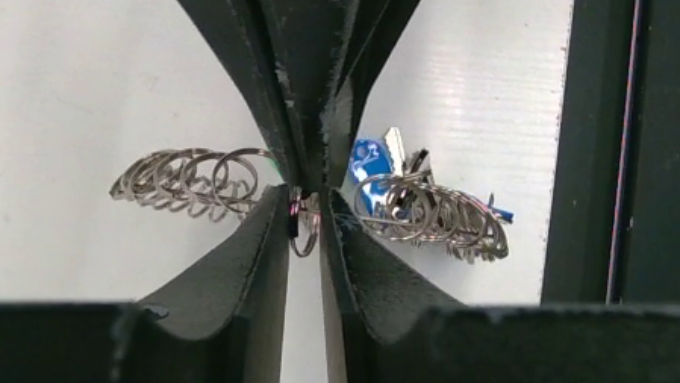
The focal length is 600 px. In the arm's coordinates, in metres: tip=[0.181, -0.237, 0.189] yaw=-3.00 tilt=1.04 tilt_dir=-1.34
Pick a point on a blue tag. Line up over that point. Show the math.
Blue tag: at (371, 159)
Spot straight below the gripper: (305, 201)
Error right in the image ≈ 0.009 m
Error up in the image ≈ 0.028 m
Image right, in the arm's axes = (cos(yaw), sin(yaw)) = (cos(-3.00), sin(-3.00)) = (-0.990, -0.141)
Image up, in the arm's axes = (-sin(yaw), cos(yaw)) = (0.141, -0.990)
Move = error right · image right + error up · image up = 0.009 · (-0.990, -0.141) + 0.028 · (0.141, -0.990) = (-0.005, -0.029) m
Target = tip + move = (0.181, -0.237) + (-0.005, -0.029) = (0.176, -0.266) m
Length of the move = √((-0.005)² + (-0.029)²) = 0.029 m
Lined up before moving (within 0.02 m)? 0.029 ≥ 0.02, so no
